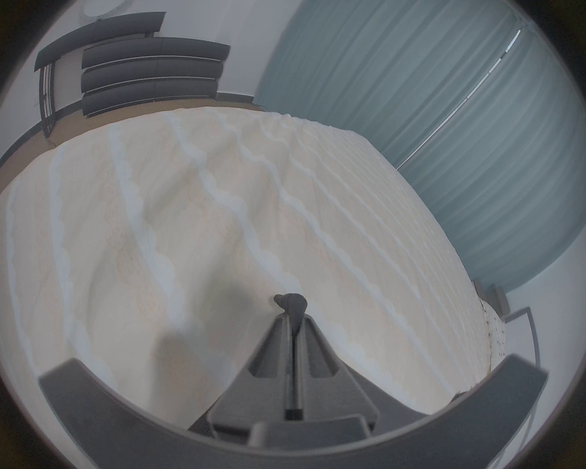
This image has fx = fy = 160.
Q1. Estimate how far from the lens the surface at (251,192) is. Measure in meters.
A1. 0.154

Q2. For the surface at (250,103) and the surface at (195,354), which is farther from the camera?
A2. surface at (250,103)

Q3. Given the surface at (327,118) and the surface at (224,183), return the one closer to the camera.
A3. surface at (224,183)

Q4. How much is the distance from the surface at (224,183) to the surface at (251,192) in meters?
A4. 0.028

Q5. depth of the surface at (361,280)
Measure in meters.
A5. 0.165

